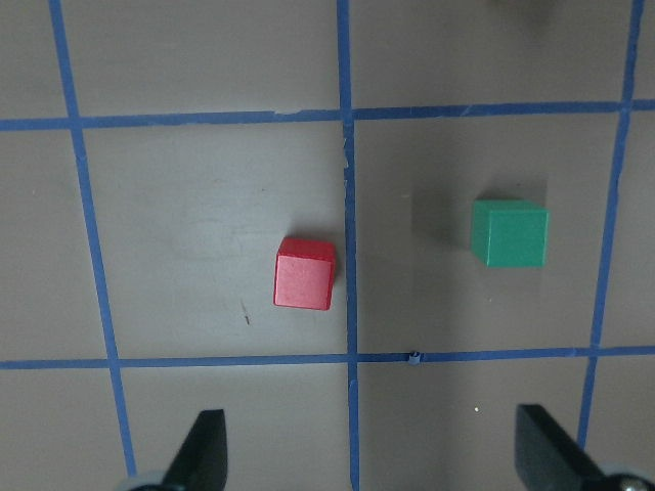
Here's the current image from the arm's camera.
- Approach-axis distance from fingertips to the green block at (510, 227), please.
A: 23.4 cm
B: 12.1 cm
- A
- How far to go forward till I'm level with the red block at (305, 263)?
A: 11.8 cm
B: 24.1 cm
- B
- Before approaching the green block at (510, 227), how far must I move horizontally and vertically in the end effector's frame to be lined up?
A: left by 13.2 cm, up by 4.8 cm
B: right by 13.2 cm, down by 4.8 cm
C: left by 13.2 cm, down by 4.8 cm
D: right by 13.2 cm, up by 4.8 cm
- D
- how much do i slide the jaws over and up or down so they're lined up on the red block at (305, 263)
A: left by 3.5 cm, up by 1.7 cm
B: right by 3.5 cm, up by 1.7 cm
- A
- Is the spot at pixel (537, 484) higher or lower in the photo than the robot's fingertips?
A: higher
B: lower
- B
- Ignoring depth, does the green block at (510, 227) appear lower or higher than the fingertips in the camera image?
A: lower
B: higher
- B
